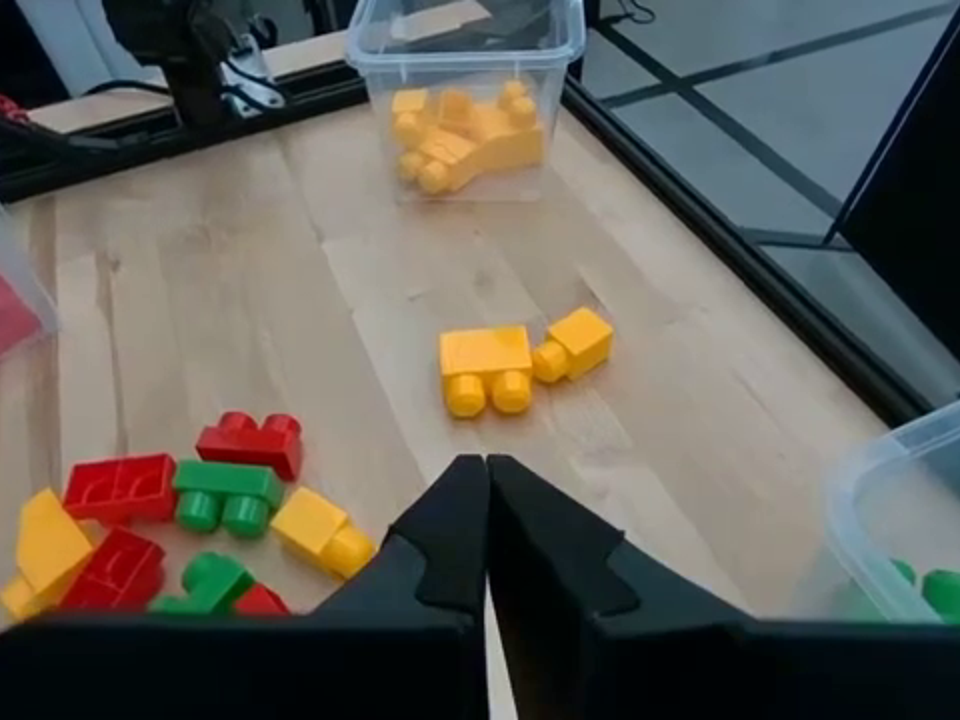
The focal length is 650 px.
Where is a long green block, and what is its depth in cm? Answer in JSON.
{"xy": [231, 493], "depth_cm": 40.1}
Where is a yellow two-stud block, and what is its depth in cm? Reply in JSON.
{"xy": [53, 543], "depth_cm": 38.8}
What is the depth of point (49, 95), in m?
2.503
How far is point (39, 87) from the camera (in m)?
2.472
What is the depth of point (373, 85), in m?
0.511
